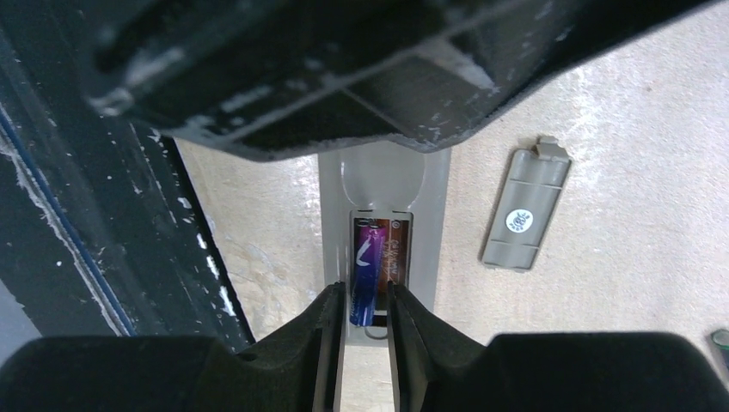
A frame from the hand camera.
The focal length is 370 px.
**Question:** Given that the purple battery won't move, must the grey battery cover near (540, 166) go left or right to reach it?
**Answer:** Left

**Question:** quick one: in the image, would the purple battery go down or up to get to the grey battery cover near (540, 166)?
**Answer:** Up

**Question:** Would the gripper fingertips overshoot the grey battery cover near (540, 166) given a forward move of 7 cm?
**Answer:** Yes

